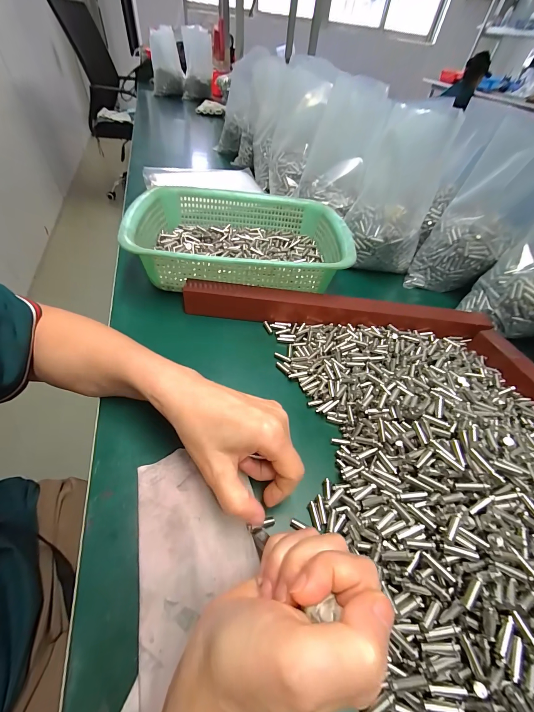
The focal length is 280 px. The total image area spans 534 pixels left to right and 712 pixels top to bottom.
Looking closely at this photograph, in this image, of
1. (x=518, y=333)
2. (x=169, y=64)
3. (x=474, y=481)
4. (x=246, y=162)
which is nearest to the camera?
(x=474, y=481)

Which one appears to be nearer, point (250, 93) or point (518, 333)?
point (518, 333)

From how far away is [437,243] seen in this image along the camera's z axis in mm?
439

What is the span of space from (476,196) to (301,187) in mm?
271

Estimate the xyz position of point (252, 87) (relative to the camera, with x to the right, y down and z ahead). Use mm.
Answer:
(-41, -741, 769)

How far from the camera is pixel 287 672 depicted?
0.098m

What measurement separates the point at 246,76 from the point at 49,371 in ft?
2.997

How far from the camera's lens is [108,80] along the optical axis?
1.662m

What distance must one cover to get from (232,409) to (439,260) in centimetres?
42.8

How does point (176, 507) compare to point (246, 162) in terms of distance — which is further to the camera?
point (246, 162)

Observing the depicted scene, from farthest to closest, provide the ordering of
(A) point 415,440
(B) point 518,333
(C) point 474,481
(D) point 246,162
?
1. (D) point 246,162
2. (B) point 518,333
3. (A) point 415,440
4. (C) point 474,481

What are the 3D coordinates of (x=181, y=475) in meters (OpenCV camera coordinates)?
(-0.070, 0.098, 0.228)

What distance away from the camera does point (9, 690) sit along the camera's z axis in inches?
9.42

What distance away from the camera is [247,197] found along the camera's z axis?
1.549 feet

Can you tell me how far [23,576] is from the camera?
0.279 metres

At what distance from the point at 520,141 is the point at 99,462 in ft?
1.910

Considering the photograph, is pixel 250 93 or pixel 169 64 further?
pixel 169 64

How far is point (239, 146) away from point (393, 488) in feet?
2.973

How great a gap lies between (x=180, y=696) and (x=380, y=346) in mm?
307

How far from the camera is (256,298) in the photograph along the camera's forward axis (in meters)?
0.345

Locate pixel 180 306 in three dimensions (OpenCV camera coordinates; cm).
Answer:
(-11.4, -6.5, 36.9)

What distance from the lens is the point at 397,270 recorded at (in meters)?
0.484

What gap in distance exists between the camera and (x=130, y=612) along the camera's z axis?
0.174 metres
